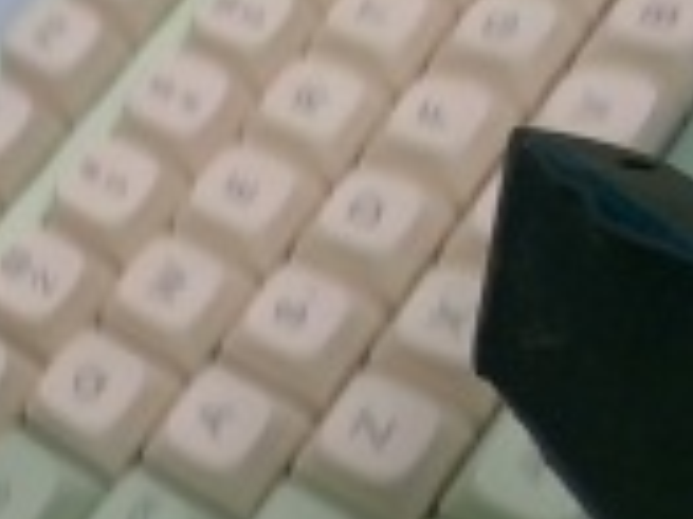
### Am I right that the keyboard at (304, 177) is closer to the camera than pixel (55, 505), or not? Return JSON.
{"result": false}

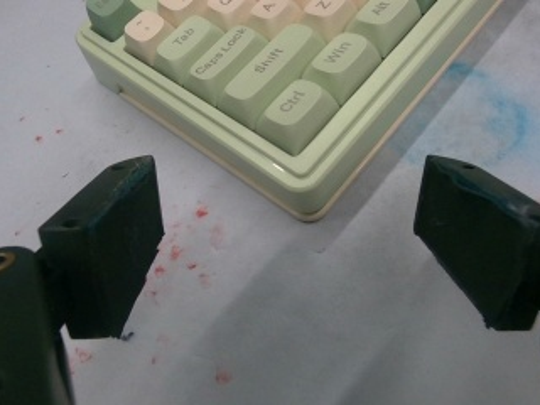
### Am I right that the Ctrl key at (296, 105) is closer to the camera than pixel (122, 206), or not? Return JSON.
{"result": false}

